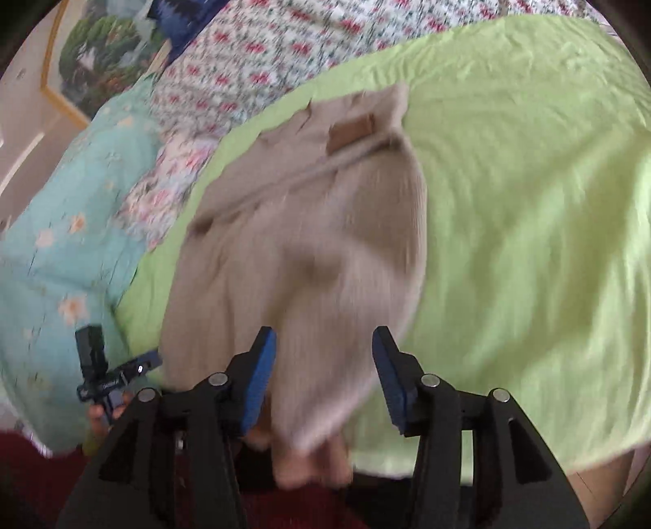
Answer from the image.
Q1. What distance separates the floral duvet at x=252, y=61 from the camera? [centimeters]
A1. 46.3 cm

Q2. What distance separates pixel x=168, y=256 from the camera? [centimeters]
A2. 55.6 cm

Q3. What distance separates pixel x=193, y=463 from the camera? [centimeters]
A3. 4.1 cm

Q4. What distance separates pixel x=416, y=384 from the camera? [centimeters]
A4. 7.3 cm

Q5. What distance separates pixel x=330, y=422 from the camera? [centimeters]
A5. 11.3 cm

Q6. What distance separates pixel x=138, y=366 from the camera? [centimeters]
A6. 26.3 cm

Q7. Which of pixel x=454, y=98 and pixel x=463, y=328 is the camera farther from?
A7. Pixel x=454, y=98

Q8. What's the length of the vector from pixel x=193, y=463 to the floral duvet at x=252, y=61? [centimeters]
A8. 73.8 cm

